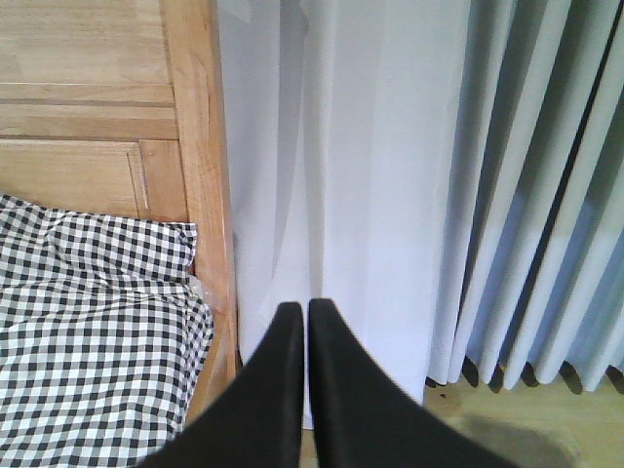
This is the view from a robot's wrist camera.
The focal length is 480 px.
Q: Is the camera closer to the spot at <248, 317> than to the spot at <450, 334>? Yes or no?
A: yes
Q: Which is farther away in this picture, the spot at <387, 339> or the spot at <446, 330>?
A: spot at <446, 330>
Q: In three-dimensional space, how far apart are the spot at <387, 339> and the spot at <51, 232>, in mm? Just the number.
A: 655
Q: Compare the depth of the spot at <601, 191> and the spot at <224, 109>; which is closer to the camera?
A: spot at <224, 109>
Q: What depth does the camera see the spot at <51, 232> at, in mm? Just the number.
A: 771
